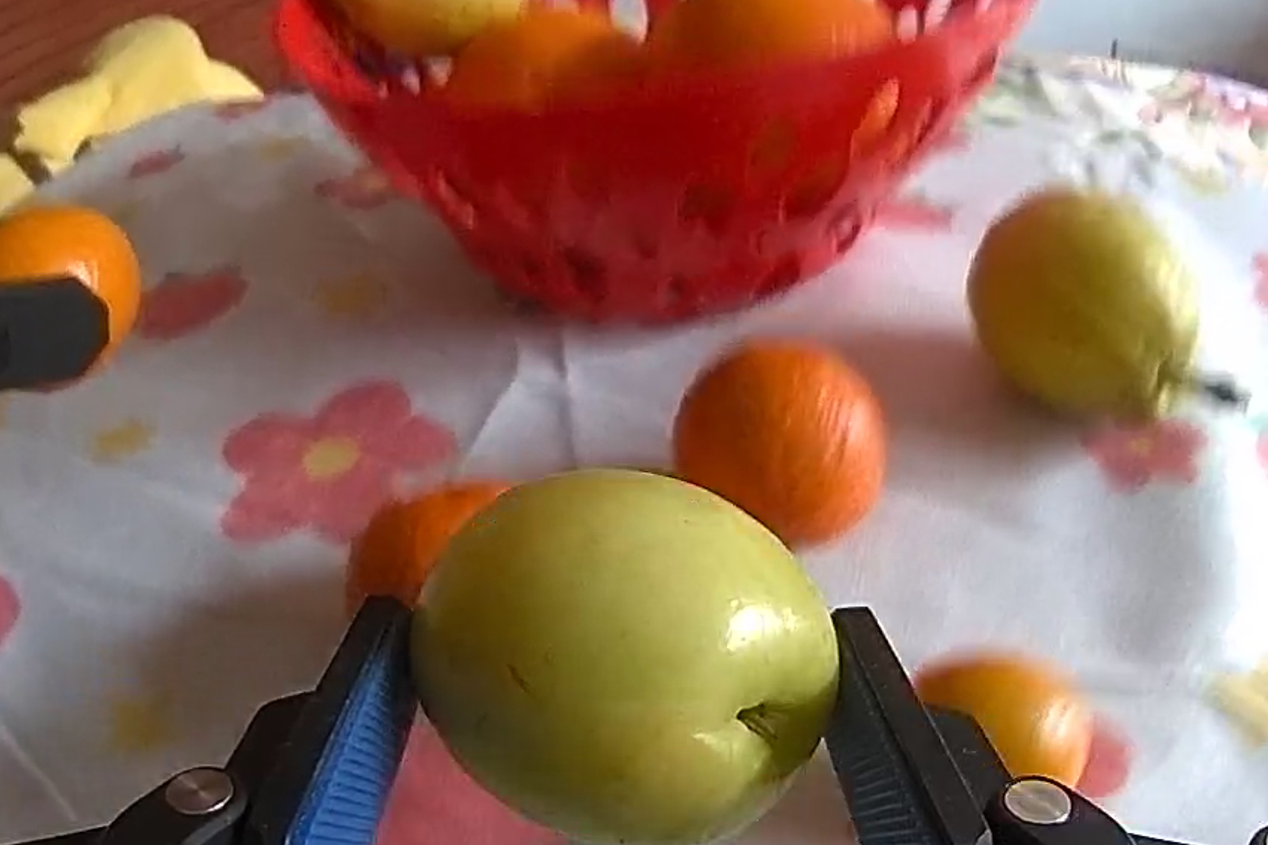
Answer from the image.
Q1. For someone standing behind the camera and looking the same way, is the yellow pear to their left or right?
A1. right

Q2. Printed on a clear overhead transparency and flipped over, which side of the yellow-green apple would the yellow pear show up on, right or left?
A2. left

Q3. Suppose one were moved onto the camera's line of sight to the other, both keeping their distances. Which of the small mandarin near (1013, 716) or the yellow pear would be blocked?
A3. the yellow pear

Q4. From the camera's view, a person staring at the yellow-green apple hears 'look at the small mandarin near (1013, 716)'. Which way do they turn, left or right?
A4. right

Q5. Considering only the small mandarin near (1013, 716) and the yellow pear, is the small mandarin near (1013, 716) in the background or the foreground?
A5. the foreground

